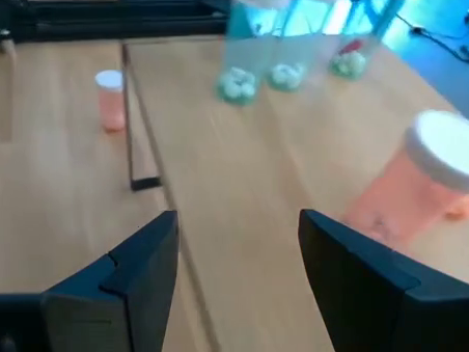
Q: How do I reposition the tool tip sideways and up or down so it's aimed at the white cap at pixel x=456, y=151?
A. left by 6 centimeters, then up by 3 centimeters
B. right by 6 centimeters, then down by 3 centimeters
C. right by 6 centimeters, then up by 3 centimeters
D. left by 6 centimeters, then down by 3 centimeters
A: C
Q: How do I reposition the tool tip sideways and up or down so it's aimed at the pink bottle at pixel x=109, y=77?
A. right by 11 centimeters, then down by 2 centimeters
B. left by 11 centimeters, then down by 2 centimeters
C. left by 11 centimeters, then up by 2 centimeters
D. right by 11 centimeters, then up by 2 centimeters
A: C
Q: What forward advance puts the fingertips level with the pink bottle at pixel x=109, y=77?
A. 5 centimeters
B. 51 centimeters
C. 10 centimeters
D. 23 centimeters
A: D
